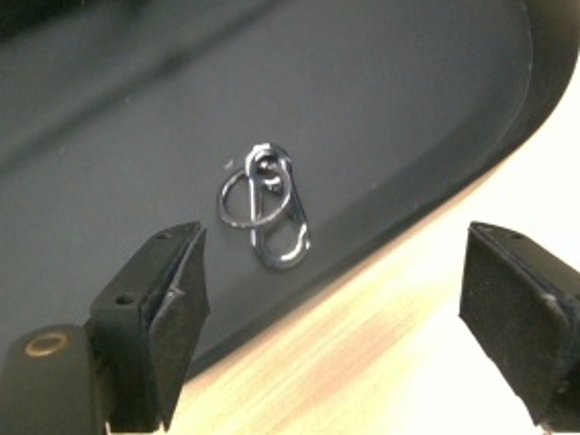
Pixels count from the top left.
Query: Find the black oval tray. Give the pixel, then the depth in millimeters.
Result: x=542, y=72, 193 millimeters
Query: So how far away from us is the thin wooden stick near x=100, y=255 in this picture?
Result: Can't see any thin wooden stick
